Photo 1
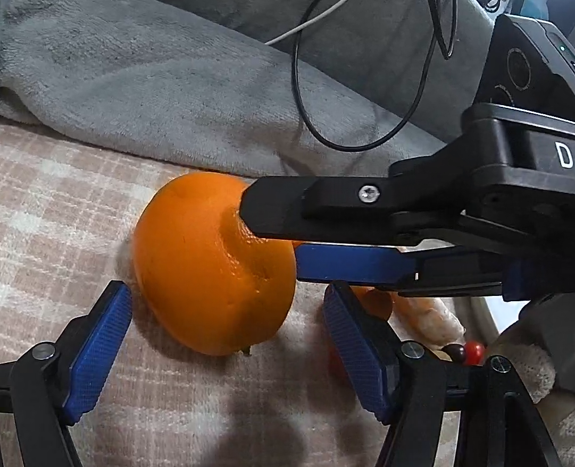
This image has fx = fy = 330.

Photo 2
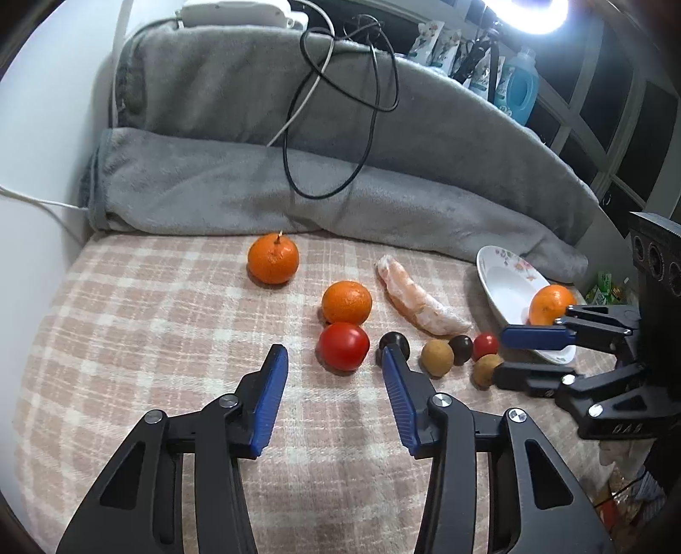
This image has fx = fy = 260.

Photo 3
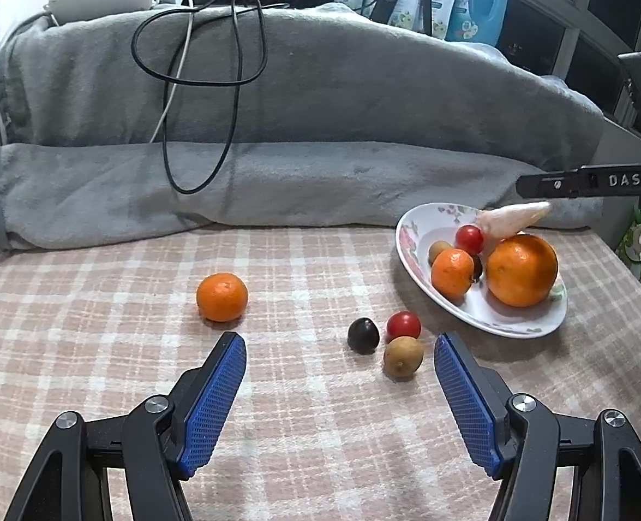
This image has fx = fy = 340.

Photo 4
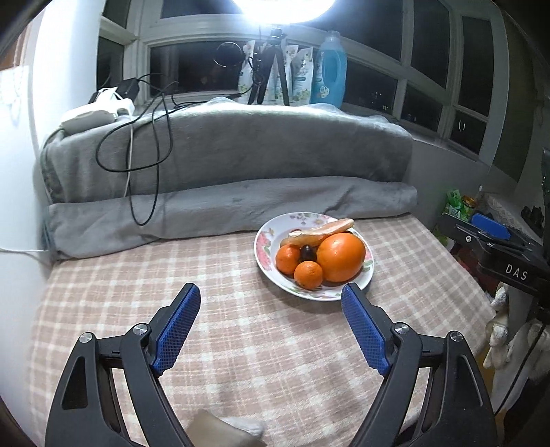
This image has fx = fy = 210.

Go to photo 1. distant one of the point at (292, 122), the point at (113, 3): the point at (292, 122)
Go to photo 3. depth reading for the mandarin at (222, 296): 9 inches
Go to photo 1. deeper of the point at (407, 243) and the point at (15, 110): the point at (15, 110)
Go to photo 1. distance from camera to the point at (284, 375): 6 inches
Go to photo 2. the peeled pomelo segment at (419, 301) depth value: 8 inches
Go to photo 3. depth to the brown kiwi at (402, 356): 8 inches
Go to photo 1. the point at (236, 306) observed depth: 4 inches
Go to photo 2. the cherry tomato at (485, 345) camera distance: 8 inches
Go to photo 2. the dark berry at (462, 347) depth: 7 inches
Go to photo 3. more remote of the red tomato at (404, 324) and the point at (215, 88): the point at (215, 88)
